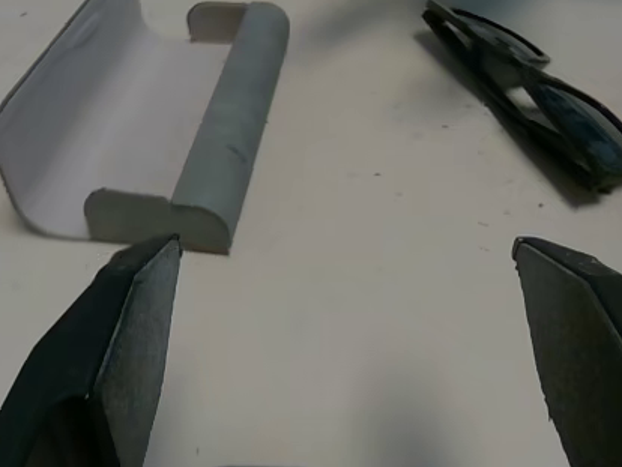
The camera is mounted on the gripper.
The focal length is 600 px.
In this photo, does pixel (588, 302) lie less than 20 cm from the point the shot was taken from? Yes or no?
yes
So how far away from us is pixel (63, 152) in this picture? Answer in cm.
approx. 23.8 cm
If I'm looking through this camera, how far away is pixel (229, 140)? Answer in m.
approx. 0.229 m
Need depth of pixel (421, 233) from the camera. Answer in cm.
approx. 22.3 cm
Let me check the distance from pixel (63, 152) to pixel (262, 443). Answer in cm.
approx. 14.5 cm
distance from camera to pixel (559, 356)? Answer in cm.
approx. 10.2 cm
